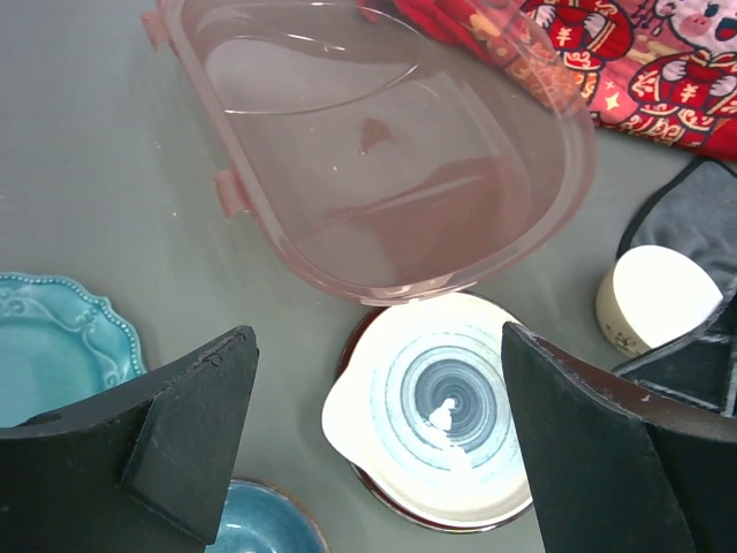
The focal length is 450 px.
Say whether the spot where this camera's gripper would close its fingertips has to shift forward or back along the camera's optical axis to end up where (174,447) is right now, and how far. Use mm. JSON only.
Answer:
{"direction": "back", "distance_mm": 58}

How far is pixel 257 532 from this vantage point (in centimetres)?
31.3

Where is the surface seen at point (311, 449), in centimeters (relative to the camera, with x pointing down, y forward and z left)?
(13.8, 35.8, 5.0)

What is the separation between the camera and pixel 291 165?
473 mm

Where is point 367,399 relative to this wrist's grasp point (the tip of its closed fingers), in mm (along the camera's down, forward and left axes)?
(80, 217, 6)

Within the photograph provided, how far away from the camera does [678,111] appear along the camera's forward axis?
1.771 ft

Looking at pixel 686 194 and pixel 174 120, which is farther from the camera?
pixel 686 194

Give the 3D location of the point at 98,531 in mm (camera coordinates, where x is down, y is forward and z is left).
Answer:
(41, 71, 44)

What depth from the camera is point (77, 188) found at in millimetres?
418

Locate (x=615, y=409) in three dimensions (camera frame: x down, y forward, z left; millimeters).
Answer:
(23, 79, -42)

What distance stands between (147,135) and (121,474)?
1.520 feet

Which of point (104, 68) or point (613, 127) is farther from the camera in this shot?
point (613, 127)

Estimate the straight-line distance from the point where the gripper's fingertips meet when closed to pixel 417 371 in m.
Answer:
0.250

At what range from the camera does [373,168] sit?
49.2 cm

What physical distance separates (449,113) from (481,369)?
0.320m

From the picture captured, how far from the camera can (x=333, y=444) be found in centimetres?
32.9

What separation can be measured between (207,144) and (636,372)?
435mm

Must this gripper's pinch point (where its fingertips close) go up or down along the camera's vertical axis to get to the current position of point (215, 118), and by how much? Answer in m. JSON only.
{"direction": "up", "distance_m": 0.150}

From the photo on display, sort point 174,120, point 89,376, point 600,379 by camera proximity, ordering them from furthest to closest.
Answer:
point 174,120 → point 89,376 → point 600,379

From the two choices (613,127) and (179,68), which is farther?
(613,127)

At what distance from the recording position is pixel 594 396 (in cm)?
8.5

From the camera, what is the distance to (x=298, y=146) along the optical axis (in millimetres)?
485

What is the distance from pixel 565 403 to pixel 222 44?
0.527 meters

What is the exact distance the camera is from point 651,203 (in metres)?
0.542

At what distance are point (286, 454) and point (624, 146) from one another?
1.818ft

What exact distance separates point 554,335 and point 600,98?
12.53 inches

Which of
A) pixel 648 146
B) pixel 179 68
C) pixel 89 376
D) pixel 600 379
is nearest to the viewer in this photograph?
pixel 600 379
